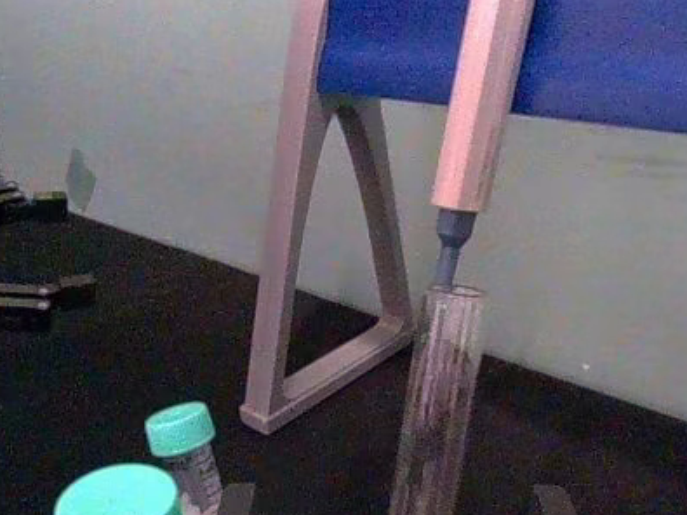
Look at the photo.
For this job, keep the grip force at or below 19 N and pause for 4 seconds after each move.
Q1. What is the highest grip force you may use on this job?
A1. The highest grip force I may use is 19 N.

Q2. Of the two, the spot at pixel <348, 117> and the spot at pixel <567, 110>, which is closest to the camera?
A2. The spot at pixel <567, 110>.

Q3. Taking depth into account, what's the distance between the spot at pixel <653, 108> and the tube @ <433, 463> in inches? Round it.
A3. 7 inches.

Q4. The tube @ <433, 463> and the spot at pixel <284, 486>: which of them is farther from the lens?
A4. The spot at pixel <284, 486>.

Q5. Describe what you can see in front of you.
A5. A pale stand with a triangular leg and a blue panel rises from a dark surface, with a light-coloured wall behind it. In front are a clear open tube with a pale, grey-tipped tool at its mouth, and two containers with turquoise caps. Some dark objects lie off to the left.

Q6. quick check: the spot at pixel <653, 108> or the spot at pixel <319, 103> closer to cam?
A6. The spot at pixel <653, 108>.

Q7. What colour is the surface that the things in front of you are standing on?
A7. The surface is black.

